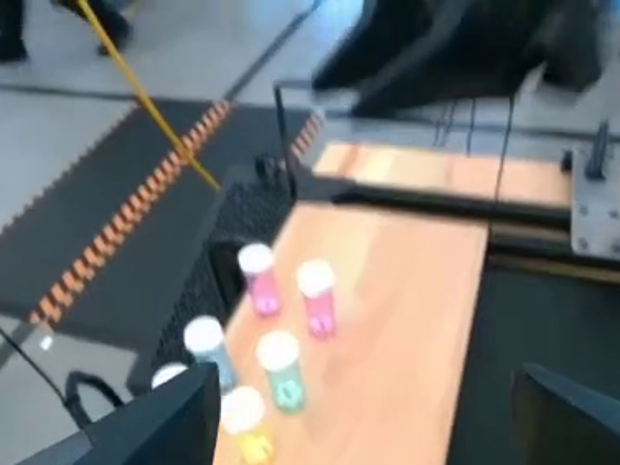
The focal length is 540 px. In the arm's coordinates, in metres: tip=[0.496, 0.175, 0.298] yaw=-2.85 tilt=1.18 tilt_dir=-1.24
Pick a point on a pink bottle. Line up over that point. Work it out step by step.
Pink bottle: pixel (254, 254)
Spot straight below the gripper: below the picture
Error right in the picture ≈ -0.074 m
Error up in the picture ≈ 0.268 m
Picture right, in the arm's axes = (cos(yaw), sin(yaw)) = (cos(-2.85), sin(-2.85)) = (-0.958, -0.287)
Picture up, in the arm's axes = (-sin(yaw), cos(yaw)) = (0.287, -0.958)
Move = error right · picture right + error up · picture up = -0.074 · (-0.958, -0.287) + 0.268 · (0.287, -0.958) = (0.148, -0.236) m
New position = tip + move = (0.496, 0.175) + (0.148, -0.236) = (0.644, -0.061) m
Distance to move = √(0.148² + (-0.236)²) = 0.279 m
Lined up already (within 0.02 m)? 0.279 ≥ 0.02, so no
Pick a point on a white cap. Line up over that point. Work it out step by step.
White cap: pixel (276, 347)
Spot straight below the gripper: below the picture
Error right in the picture ≈ -0.054 m
Error up in the picture ≈ 0.176 m
Picture right, in the arm's axes = (cos(yaw), sin(yaw)) = (cos(-2.85), sin(-2.85)) = (-0.958, -0.287)
Picture up, in the arm's axes = (-sin(yaw), cos(yaw)) = (0.287, -0.958)
Move = error right · picture right + error up · picture up = -0.054 · (-0.958, -0.287) + 0.176 · (0.287, -0.958) = (0.102, -0.153) m
New position = tip + move = (0.496, 0.175) + (0.102, -0.153) = (0.598, 0.022) m
Distance to move = √(0.102² + (-0.153)²) = 0.184 m
Lined up already (within 0.02 m)? 0.184 ≥ 0.02, so no
